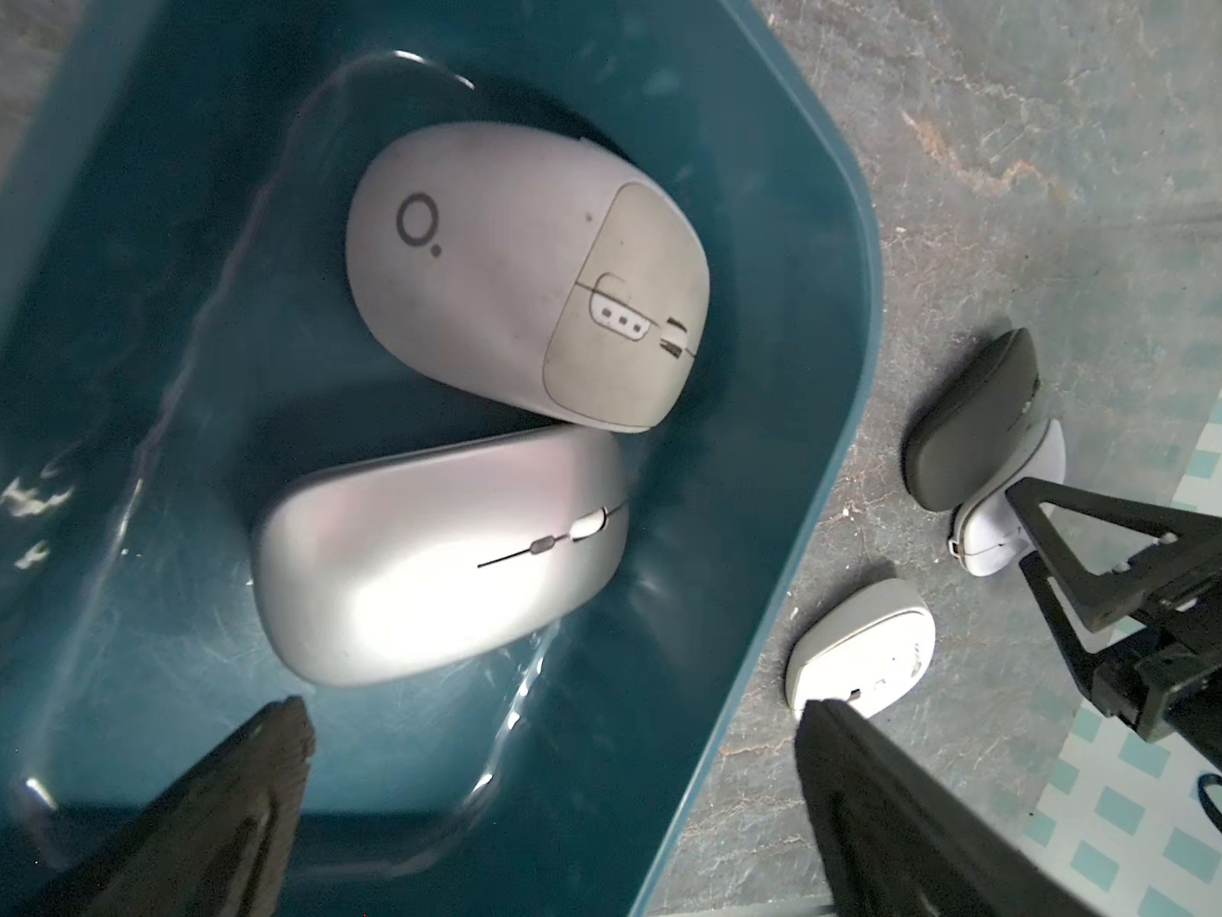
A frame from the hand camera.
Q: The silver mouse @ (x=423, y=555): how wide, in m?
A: Approximately 0.06 m.
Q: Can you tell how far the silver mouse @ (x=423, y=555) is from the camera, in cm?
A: 13 cm, roughly.
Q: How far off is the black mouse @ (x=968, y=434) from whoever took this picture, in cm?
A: Estimated at 26 cm.
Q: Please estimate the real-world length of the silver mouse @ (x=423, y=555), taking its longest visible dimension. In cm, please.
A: It comes to about 11 cm.
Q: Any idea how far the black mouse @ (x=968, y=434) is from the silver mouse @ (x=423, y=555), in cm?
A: 28 cm
